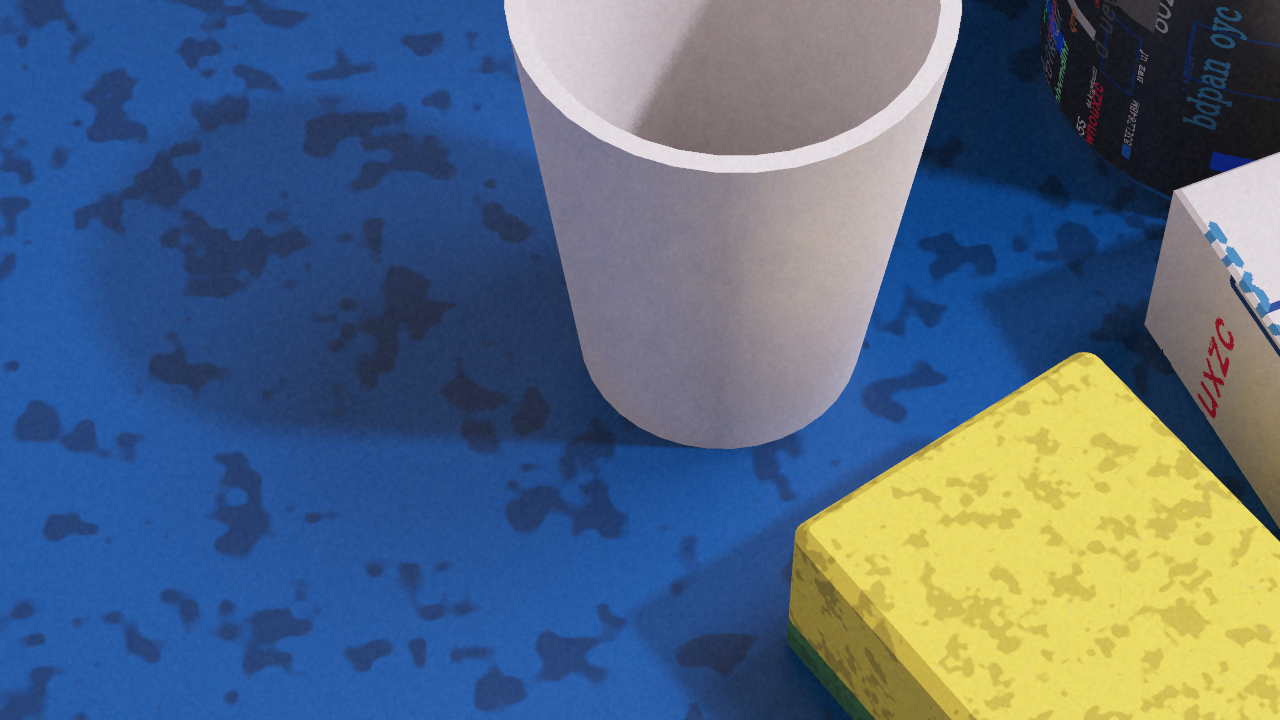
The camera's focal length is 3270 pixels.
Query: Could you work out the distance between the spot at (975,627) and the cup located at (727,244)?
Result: The straight-line distance between the spot at (975,627) and the cup located at (727,244) is 2.5 inches.
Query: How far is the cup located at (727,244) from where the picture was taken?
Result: The z-distance from the camera to the cup located at (727,244) is 18.2 inches.
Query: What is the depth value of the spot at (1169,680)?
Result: The spot at (1169,680) appears at a camera distance of 18.1 inches.
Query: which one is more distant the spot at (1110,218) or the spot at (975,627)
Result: When the spot at (1110,218) and the spot at (975,627) are compared by camera distance, the farther is the spot at (1110,218).
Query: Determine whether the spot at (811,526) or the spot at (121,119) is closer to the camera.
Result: For the spot at (811,526) versus the spot at (121,119), closer to the camera is the spot at (811,526).
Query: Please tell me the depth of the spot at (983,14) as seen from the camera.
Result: The spot at (983,14) lies at roughly 22.5 inches from the camera.
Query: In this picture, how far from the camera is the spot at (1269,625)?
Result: The spot at (1269,625) sits 18.3 inches from the camera.
